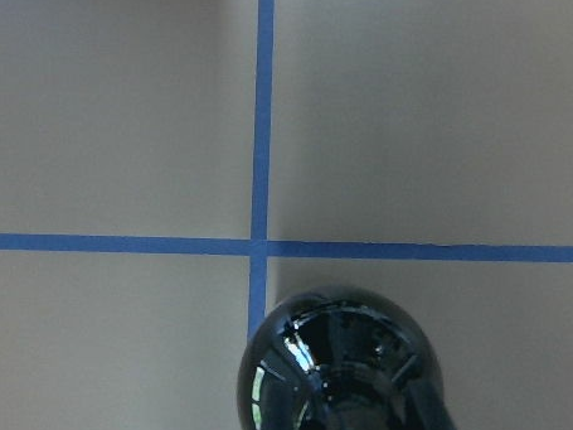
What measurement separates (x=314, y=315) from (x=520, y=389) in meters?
0.203

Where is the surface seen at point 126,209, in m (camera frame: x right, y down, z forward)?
(-0.098, -0.003, 0.362)

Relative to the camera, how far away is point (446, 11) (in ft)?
1.192

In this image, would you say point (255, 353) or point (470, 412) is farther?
point (470, 412)

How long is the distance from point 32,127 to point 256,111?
0.458 feet

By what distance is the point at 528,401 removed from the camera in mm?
348

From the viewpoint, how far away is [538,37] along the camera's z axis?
361 millimetres

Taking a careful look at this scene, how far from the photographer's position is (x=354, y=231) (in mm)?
357

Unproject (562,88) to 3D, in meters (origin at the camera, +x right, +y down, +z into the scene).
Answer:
(0.173, -0.079, 0.359)

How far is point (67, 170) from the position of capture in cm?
36.5

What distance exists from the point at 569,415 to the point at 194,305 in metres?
0.236

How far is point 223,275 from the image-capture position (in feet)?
1.175

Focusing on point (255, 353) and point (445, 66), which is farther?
point (445, 66)

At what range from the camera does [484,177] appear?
1.171 feet

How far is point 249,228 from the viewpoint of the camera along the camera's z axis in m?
0.359

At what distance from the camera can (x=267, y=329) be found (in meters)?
0.219

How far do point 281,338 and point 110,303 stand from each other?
18.2 centimetres

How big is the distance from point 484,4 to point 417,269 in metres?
0.173

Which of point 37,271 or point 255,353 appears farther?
point 37,271

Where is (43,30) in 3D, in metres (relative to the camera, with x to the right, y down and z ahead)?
(-0.153, -0.116, 0.370)

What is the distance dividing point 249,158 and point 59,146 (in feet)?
0.388
